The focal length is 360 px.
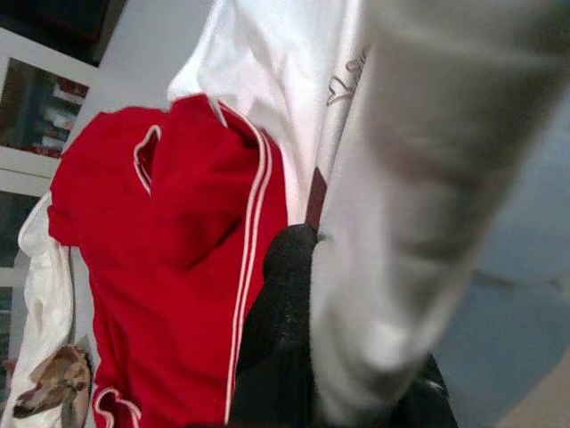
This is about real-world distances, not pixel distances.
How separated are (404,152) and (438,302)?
40 mm

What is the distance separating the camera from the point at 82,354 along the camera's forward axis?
0.49 meters

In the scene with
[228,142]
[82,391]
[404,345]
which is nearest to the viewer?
[404,345]

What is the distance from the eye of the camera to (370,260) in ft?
0.29

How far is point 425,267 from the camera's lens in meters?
0.09

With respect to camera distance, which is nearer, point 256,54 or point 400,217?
point 400,217

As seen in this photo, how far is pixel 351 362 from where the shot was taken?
7.2 centimetres

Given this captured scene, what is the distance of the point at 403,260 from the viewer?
8.8 cm

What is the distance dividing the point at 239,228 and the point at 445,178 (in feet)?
0.58

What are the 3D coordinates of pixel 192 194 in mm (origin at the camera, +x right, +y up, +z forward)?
(-61, 13, 239)

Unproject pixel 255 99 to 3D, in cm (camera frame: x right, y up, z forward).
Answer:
(-2.4, 9.2, 28.8)

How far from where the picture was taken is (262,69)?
0.29 m

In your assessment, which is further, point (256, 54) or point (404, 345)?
point (256, 54)

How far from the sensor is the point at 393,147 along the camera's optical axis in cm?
9.9

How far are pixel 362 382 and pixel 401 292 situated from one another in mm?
23

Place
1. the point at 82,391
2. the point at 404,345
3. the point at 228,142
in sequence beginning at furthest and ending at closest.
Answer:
the point at 82,391
the point at 228,142
the point at 404,345

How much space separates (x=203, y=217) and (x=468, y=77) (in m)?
0.18

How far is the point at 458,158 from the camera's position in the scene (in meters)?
0.09

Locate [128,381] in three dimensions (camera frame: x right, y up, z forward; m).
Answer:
(-0.155, -0.164, 0.356)

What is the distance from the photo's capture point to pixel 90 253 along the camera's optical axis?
463 millimetres

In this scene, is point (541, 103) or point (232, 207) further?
point (232, 207)
